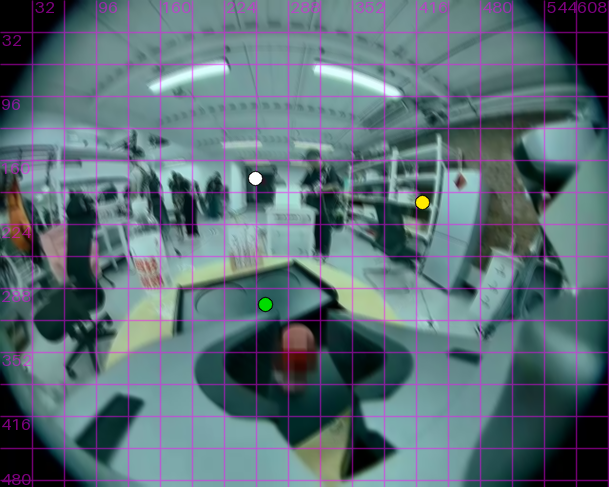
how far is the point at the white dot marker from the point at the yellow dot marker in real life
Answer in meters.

4.92 m.

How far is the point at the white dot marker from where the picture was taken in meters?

4.74 m.

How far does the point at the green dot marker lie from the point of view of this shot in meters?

0.21 m.

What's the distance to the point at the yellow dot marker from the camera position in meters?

1.72 m.

